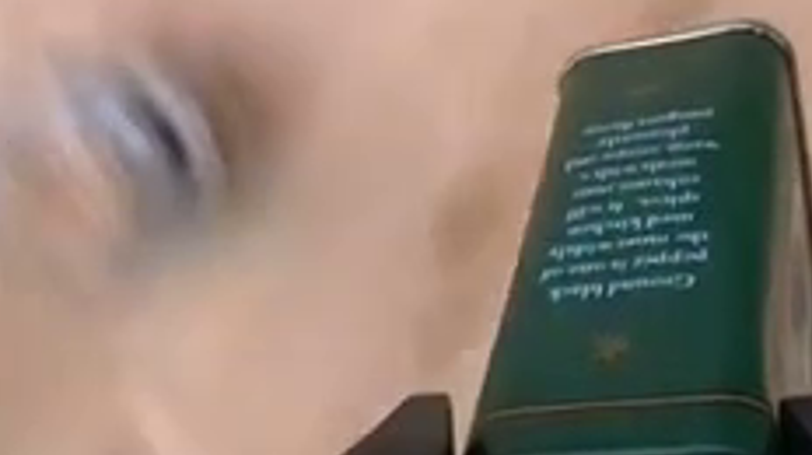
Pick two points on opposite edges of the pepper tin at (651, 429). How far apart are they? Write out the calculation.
Real span ≈ 2.6 cm
Opposite edges: (470, 435), (777, 426)
Span in pixels = √((777 - 470)² + (435 - 426)²) = 307 px
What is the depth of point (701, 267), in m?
0.108
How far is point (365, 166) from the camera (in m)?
0.244
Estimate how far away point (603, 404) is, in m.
0.097
